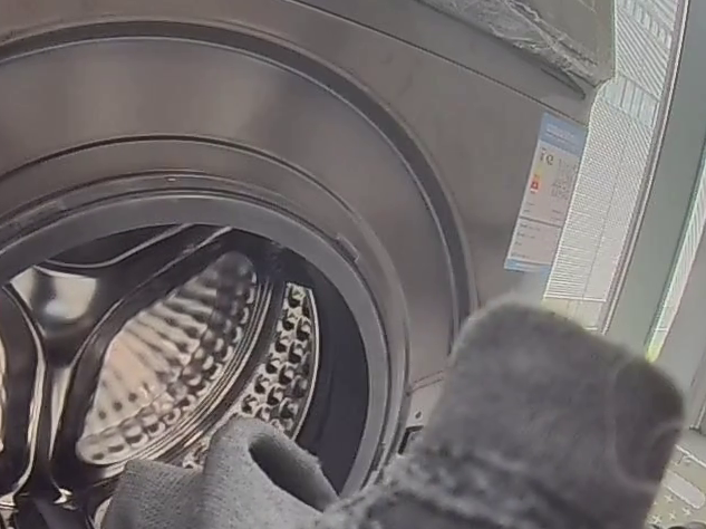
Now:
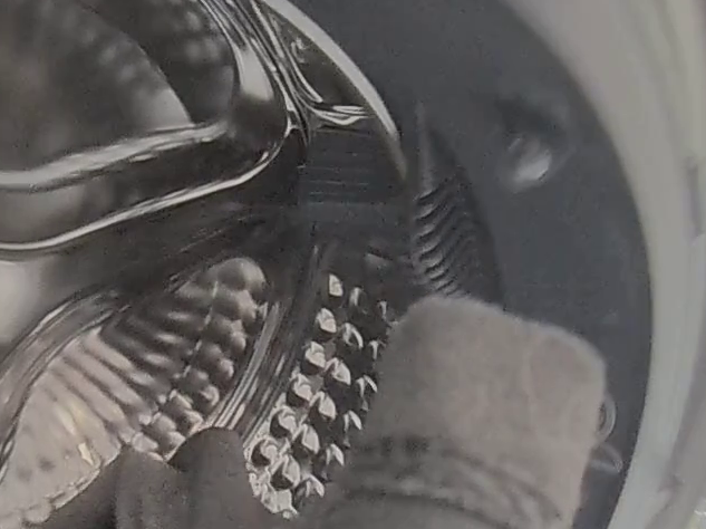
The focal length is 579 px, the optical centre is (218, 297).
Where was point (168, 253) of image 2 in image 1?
[189, 253]
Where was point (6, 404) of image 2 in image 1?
[94, 359]
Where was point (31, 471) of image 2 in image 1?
[107, 412]
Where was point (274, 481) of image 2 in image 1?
[271, 401]
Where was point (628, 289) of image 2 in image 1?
[331, 280]
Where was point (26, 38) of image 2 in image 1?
hidden
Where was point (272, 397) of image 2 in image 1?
[265, 345]
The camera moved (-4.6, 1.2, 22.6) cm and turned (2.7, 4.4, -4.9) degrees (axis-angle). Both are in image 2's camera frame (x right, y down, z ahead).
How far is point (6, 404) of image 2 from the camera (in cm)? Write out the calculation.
In image 1: (94, 359)
Lens distortion: too large to triangulate
Estimated depth ≈ 35.1 cm
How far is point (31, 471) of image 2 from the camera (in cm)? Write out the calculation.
In image 1: (107, 412)
Lens distortion: too large to triangulate
Estimated depth ≈ 39.2 cm
